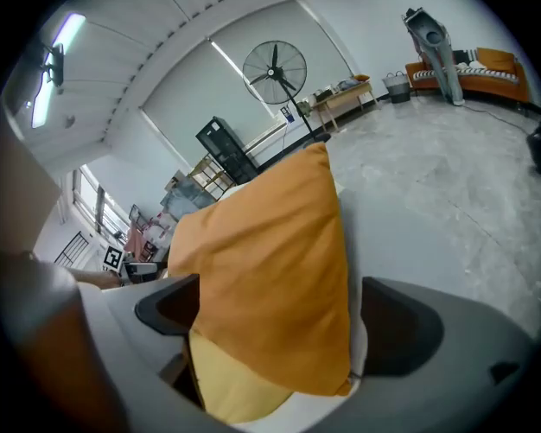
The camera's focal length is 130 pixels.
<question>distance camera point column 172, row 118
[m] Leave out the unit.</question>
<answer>1.743</answer>
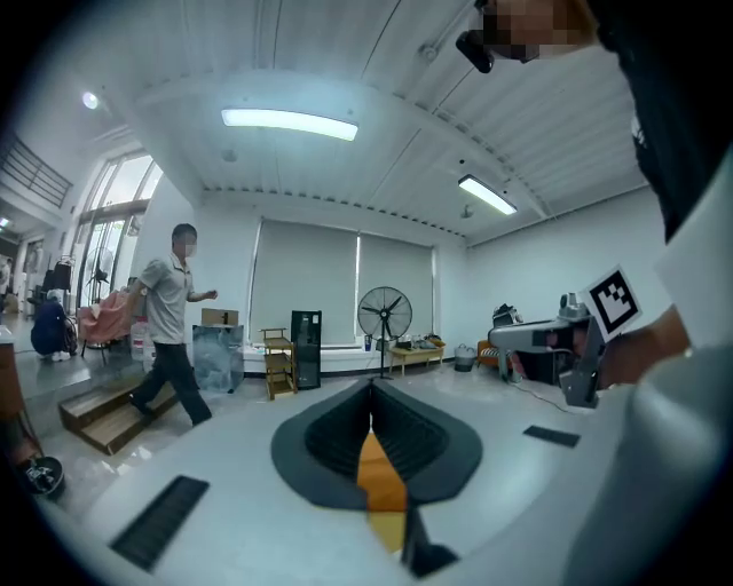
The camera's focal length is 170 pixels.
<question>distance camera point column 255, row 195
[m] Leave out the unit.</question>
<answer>2.345</answer>
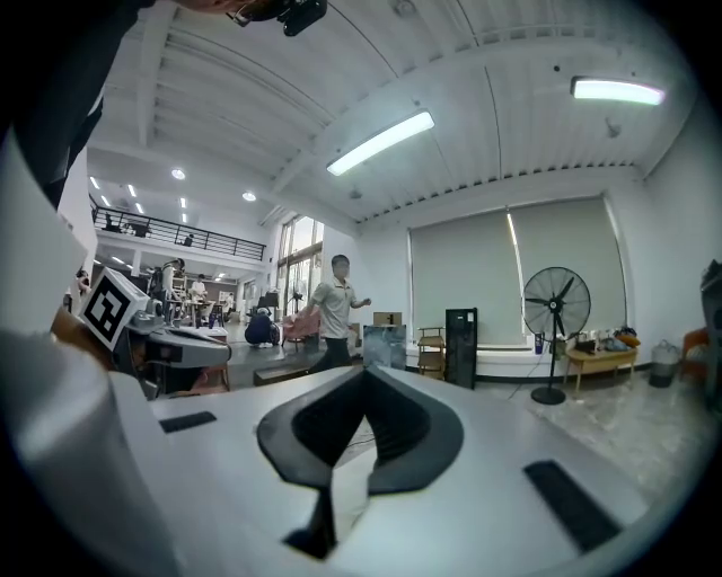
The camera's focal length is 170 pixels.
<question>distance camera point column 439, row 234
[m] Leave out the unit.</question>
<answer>2.875</answer>
